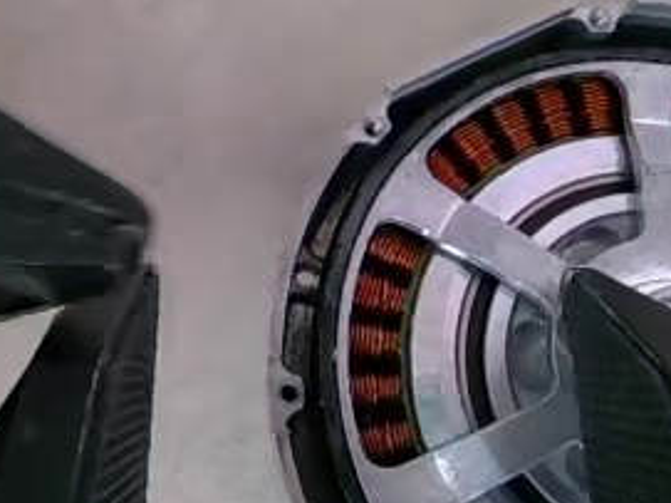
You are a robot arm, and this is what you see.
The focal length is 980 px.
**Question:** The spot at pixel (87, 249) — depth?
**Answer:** Approx. 0.090 m

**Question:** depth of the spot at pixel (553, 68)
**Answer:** Approx. 0.101 m

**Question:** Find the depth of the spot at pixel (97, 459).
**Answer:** Approx. 0.064 m

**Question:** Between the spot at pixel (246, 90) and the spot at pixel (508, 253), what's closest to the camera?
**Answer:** The spot at pixel (508, 253)

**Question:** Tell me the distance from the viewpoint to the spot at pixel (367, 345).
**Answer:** Approx. 0.101 m

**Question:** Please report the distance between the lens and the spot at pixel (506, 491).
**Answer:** Approx. 0.098 m

